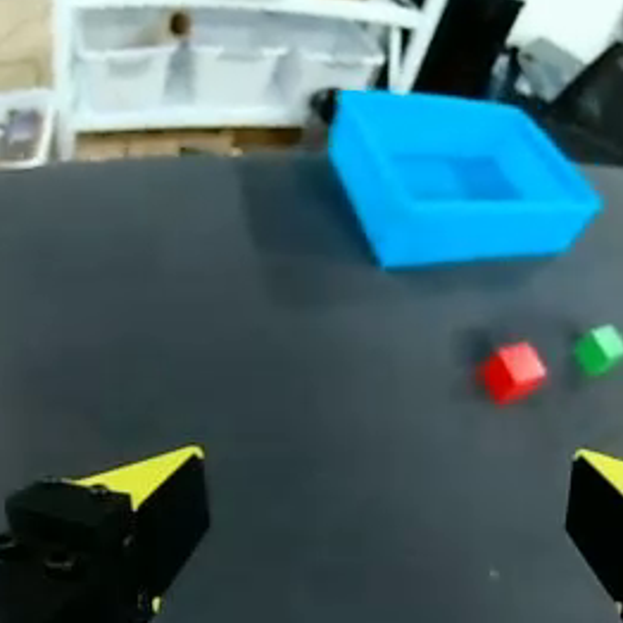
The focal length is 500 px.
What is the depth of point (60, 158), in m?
1.32
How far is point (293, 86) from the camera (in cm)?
151.3
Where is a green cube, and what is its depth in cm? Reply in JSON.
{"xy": [600, 350], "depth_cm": 38.8}
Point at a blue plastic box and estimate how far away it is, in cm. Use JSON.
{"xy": [452, 179], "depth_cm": 52.7}
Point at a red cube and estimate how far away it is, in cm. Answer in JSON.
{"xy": [512, 374], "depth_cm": 33.7}
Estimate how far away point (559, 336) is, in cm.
42.0
